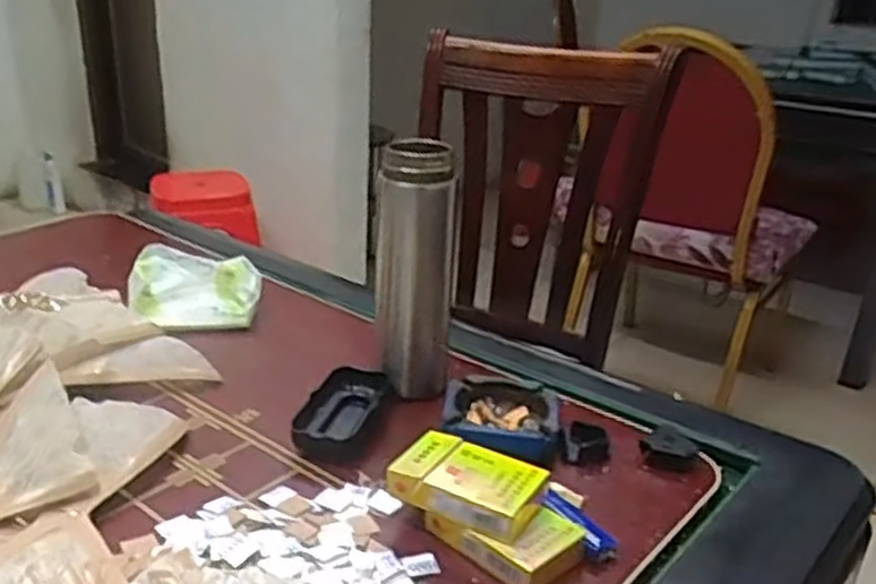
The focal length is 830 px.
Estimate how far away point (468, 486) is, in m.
0.530
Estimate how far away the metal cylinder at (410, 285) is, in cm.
68.0
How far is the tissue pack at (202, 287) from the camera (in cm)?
82.5
